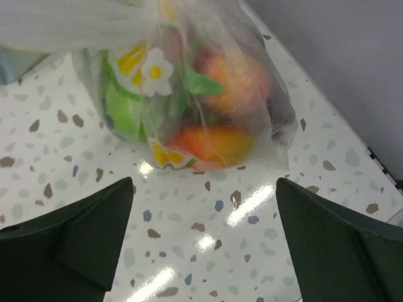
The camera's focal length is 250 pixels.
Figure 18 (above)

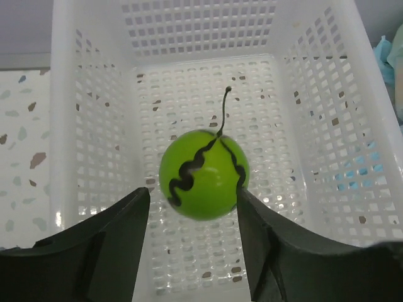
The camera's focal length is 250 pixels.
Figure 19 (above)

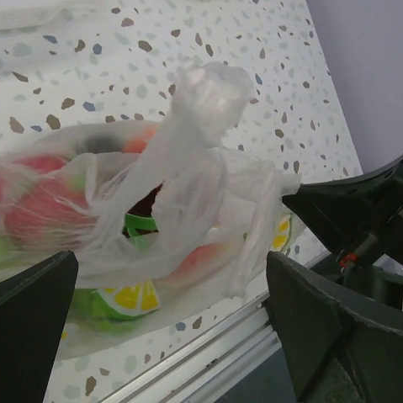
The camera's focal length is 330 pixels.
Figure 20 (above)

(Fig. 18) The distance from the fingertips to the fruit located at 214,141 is 9 cm.
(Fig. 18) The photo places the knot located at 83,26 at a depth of 17 cm.
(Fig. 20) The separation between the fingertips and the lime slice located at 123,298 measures 17 cm.
